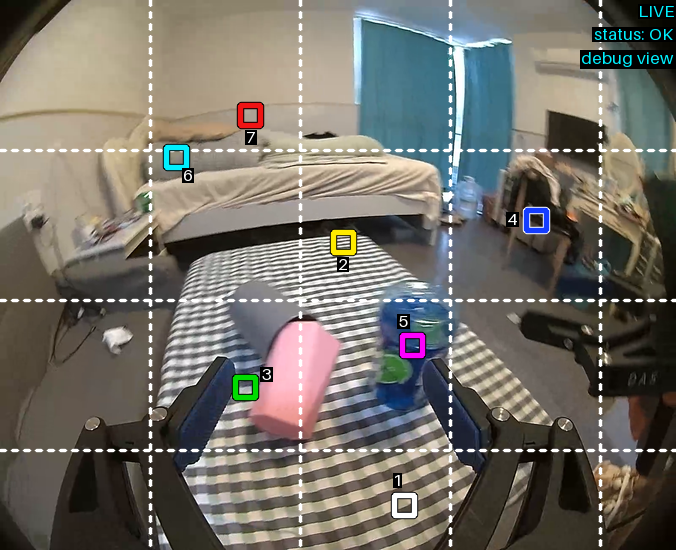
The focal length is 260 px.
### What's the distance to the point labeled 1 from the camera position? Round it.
about 14 cm

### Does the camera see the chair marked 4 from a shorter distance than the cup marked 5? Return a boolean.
false

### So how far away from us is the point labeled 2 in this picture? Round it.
about 57 cm

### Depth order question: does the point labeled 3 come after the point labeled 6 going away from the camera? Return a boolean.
false

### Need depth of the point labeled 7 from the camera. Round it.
about 225 cm

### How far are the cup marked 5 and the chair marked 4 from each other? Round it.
about 173 cm

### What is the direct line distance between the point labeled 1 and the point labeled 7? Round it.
about 307 cm

